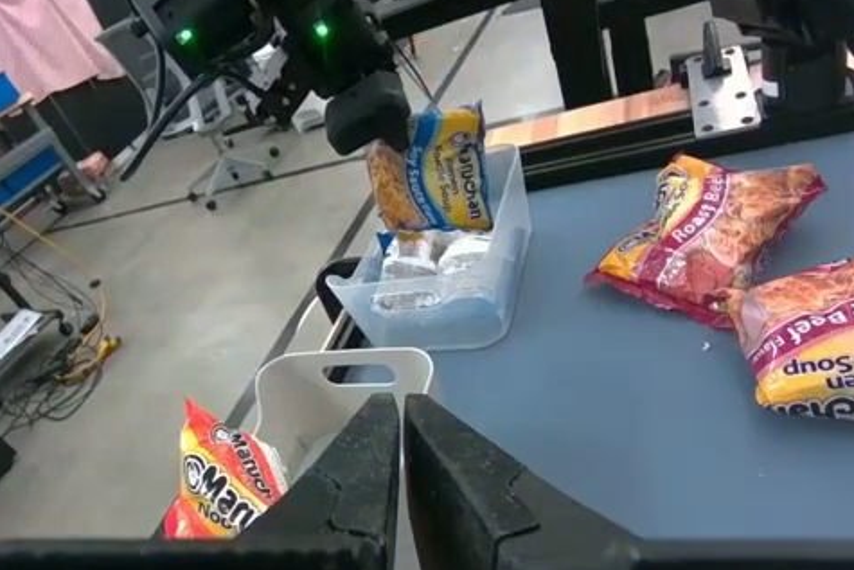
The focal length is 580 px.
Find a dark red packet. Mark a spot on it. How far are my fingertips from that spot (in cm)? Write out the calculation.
Where the fingertips would meet: at (400, 418), depth ≈ 11.0 cm
Dark red packet: at (702, 231), depth ≈ 39.3 cm
Ahead = object depth − fingertip depth = 39.3 − 11.0 = 28.3 cm
Right of the fingertips ≈ 23.2 cm
Down from the fingertips ≈ -7.7 cm
Straight-line distance = √(ahead² + right² + down²) = √(28.3² + 23.2² + (-7.7)²) = 37.4 cm
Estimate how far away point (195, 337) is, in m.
2.498
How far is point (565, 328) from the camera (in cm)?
44.0
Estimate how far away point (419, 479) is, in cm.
8.7
